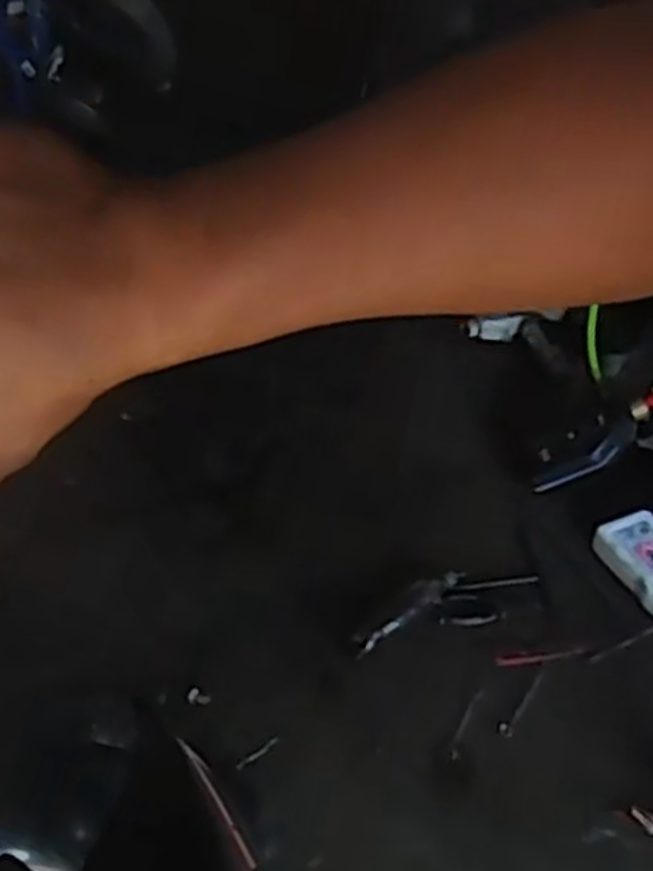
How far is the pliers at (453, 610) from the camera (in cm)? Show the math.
Opposite edges: (352, 641), (543, 597)
Physical size parallel to the image plane ≈ 30.4 cm
Apparent size = √((543 − 352)² + (641 − 597)²) = 196 px
Focal length ≈ 930 px
Depth = focal length × physical size / apparent size = 930 × 30.4 / 196 = 144.2 cm
